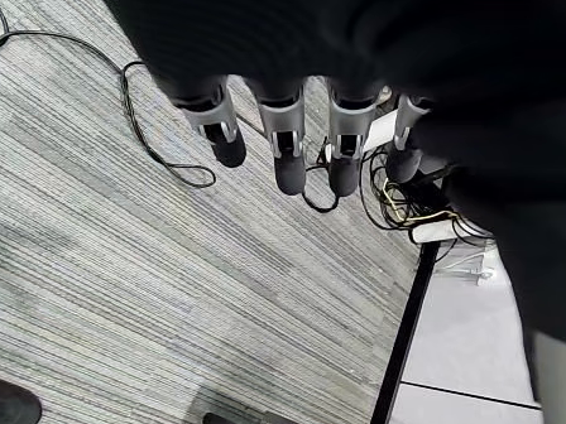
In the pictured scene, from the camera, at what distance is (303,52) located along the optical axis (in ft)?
0.261

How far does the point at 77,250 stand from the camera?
26.54 inches

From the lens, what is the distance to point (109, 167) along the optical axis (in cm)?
71.3

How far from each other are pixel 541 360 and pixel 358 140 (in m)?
0.103

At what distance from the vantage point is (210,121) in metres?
0.140

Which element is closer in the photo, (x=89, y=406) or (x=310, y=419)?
(x=89, y=406)

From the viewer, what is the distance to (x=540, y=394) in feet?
0.261

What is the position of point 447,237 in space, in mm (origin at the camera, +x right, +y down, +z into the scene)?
(434, 68, 996)

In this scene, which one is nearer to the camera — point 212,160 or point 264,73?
point 264,73

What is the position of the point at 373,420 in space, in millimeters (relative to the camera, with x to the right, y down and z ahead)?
(227, 530, 949)

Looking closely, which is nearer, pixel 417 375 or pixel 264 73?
pixel 264 73

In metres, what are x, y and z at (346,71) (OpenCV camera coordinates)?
(0.013, -0.029, 0.083)

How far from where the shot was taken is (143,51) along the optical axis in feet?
0.308

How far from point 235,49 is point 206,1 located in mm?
12

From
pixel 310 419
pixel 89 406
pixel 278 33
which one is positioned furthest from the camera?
pixel 310 419

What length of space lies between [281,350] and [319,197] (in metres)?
0.358

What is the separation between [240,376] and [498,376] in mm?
525

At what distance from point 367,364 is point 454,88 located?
3.340 ft

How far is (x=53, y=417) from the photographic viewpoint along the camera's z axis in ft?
2.059

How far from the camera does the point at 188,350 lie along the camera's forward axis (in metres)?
0.745

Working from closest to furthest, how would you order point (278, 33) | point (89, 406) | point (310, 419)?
point (278, 33) < point (89, 406) < point (310, 419)

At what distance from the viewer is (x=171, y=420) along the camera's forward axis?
713mm

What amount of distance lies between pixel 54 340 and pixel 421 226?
2.737 feet
